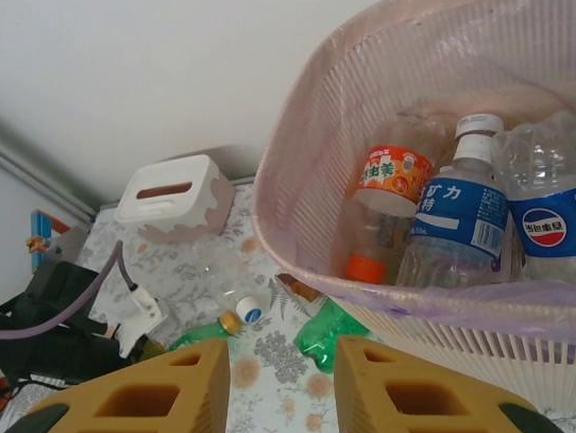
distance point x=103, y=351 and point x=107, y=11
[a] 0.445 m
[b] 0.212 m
[a] 0.445 m

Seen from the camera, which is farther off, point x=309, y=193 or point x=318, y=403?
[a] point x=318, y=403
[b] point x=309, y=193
[a] point x=318, y=403

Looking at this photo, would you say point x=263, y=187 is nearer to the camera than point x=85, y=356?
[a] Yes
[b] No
[a] Yes

